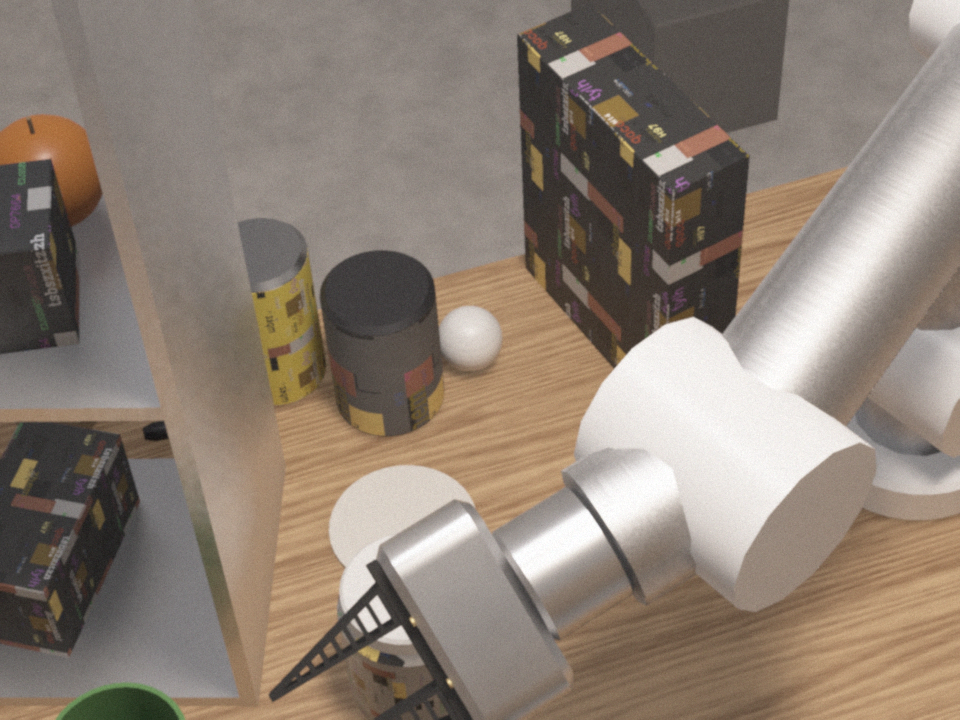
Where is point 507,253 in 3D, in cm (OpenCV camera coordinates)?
(3.7, -14.4, 257.4)

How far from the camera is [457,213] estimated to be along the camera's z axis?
8.622 ft

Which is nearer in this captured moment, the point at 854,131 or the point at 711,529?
the point at 711,529

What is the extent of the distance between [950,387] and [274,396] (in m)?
0.446

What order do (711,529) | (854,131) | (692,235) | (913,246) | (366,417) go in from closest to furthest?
1. (711,529)
2. (913,246)
3. (692,235)
4. (366,417)
5. (854,131)

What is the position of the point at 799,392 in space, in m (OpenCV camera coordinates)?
(0.152, 0.015, 0.908)

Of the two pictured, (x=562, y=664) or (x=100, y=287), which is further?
(x=100, y=287)

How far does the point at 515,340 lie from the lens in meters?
1.325

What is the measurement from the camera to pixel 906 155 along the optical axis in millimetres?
957

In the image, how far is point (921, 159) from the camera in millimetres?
955

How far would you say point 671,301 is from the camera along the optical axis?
1181mm

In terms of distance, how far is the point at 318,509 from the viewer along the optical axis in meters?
1.238

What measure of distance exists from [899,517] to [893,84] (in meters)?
1.665

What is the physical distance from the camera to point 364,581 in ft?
3.529

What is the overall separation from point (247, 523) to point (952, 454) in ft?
1.402

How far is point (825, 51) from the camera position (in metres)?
2.814

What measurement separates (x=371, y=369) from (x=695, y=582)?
0.245 m
